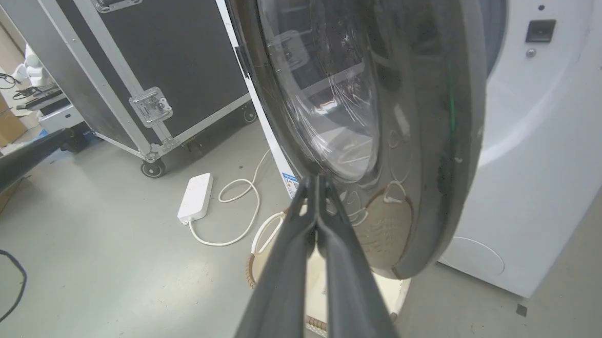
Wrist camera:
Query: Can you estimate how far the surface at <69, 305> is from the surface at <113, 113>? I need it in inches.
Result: 25.0 in
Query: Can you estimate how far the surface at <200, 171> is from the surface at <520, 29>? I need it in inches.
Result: 45.4 in
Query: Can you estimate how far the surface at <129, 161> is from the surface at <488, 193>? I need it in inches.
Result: 66.6 in
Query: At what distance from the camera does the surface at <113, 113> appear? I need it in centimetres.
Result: 91.7 cm
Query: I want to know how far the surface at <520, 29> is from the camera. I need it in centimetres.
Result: 24.3 cm
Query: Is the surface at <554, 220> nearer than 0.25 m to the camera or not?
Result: no
